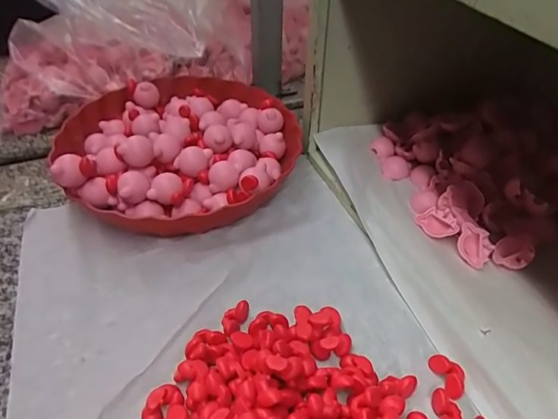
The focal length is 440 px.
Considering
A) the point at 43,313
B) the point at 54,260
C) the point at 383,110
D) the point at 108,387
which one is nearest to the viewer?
the point at 108,387

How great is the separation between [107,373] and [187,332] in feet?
0.205

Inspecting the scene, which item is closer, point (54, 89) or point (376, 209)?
point (376, 209)

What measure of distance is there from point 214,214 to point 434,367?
213mm

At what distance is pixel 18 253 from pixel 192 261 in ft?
0.532

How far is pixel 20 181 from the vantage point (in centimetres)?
47.7

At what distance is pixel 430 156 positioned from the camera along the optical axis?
1.509ft

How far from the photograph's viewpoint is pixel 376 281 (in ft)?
1.265

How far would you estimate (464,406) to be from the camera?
312mm

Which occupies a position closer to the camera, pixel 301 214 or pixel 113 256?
pixel 113 256

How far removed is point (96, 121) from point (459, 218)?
395mm

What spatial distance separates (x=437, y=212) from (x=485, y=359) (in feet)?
0.447

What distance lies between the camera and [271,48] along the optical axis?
0.560 m

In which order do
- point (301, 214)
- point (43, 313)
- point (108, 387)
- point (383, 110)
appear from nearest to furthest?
point (108, 387)
point (43, 313)
point (301, 214)
point (383, 110)

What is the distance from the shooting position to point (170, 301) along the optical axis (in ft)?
1.187

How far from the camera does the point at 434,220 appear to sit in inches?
15.91

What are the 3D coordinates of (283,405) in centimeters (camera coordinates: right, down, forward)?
(0.3, 12.6, 28.6)

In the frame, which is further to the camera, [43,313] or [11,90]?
[11,90]

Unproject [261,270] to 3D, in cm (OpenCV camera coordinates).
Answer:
(-1.6, 5.3, 38.9)

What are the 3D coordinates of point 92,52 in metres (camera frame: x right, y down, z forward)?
(-0.233, -0.195, 0.555)

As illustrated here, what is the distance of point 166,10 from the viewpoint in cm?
48.0

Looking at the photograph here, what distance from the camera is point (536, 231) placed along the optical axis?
15.40 inches

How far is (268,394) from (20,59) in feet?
1.610
